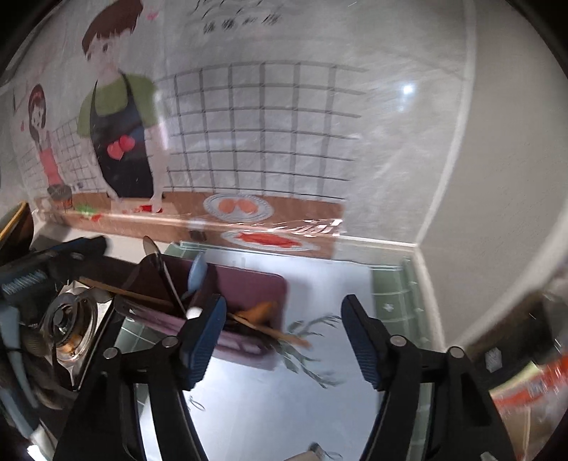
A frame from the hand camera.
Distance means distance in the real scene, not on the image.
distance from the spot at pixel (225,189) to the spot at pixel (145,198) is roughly 18.1 centimeters
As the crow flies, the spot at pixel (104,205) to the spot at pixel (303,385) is 54.7 centimeters.
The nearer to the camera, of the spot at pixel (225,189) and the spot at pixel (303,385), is the spot at pixel (303,385).
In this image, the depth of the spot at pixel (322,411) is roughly 20.2 centimeters.
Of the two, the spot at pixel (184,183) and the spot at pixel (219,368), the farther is the spot at pixel (184,183).
